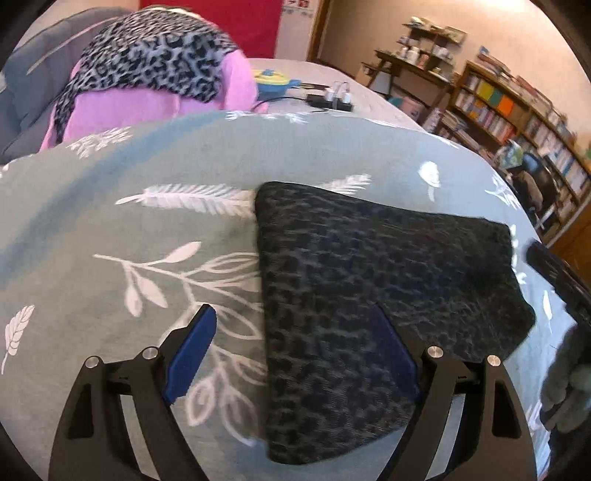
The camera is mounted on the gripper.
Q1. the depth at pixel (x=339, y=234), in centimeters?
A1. Approximately 16.9 cm

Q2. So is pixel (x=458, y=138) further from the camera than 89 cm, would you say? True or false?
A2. True

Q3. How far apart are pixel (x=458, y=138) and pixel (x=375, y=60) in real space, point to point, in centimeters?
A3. Approximately 180.1 cm

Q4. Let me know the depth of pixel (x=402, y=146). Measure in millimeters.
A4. Approximately 349 mm

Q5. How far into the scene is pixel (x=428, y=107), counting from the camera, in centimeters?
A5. Approximately 189.1 cm

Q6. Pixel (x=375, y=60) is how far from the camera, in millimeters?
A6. Approximately 2330 mm

